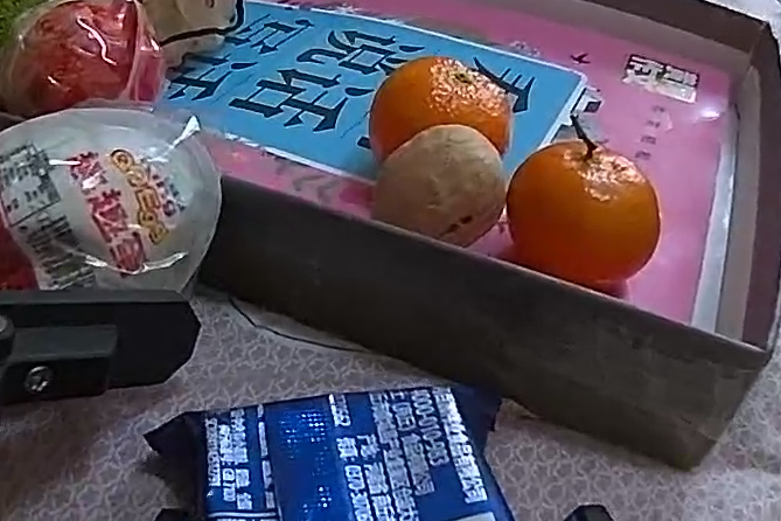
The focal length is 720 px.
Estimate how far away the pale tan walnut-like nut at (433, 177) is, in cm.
17.3
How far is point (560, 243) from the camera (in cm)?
16.2
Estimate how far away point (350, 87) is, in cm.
24.6
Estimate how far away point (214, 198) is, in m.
0.139
